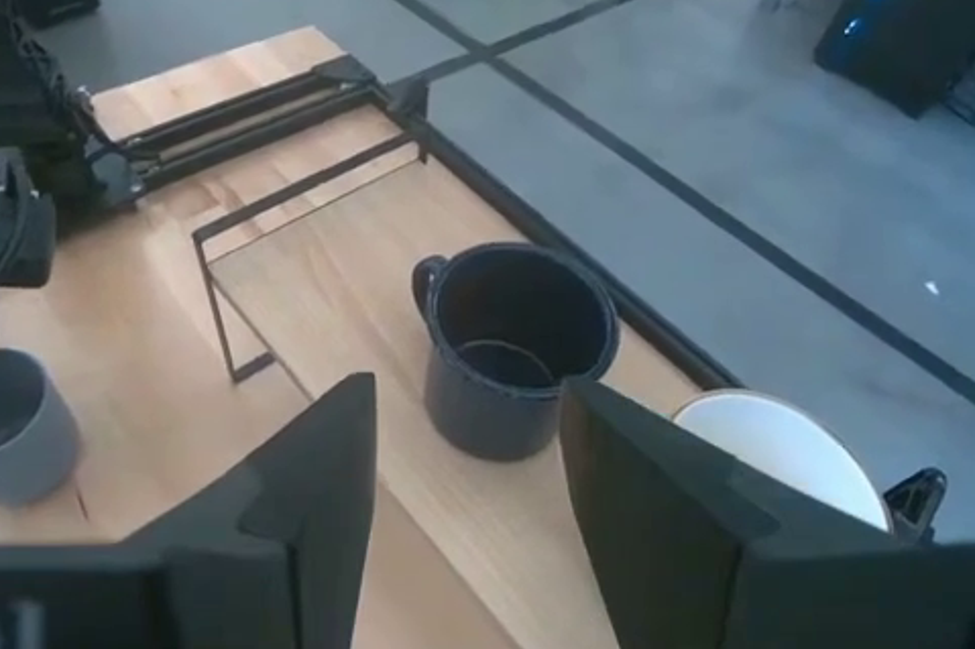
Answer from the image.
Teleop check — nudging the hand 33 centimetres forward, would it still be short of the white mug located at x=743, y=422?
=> Nope.
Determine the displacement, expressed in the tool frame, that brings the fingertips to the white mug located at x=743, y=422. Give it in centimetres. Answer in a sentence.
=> The fingertips will meet the white mug located at x=743, y=422 after a gripper-frame move of 12.7 centimetres to the right, 9.5 centimetres down and 14.9 centimetres forward.
